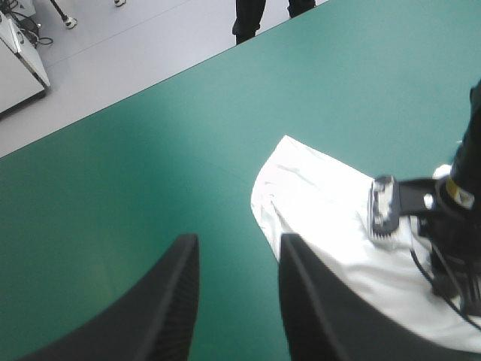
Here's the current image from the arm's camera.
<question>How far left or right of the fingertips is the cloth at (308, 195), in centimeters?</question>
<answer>Looks like 10.3 centimeters right.</answer>
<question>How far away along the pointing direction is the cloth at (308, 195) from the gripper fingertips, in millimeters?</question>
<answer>Still 375 millimeters.</answer>
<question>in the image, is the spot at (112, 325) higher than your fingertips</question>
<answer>No.</answer>
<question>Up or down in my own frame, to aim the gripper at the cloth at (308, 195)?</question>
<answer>Go down.</answer>
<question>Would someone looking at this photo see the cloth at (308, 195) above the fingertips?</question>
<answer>Yes.</answer>
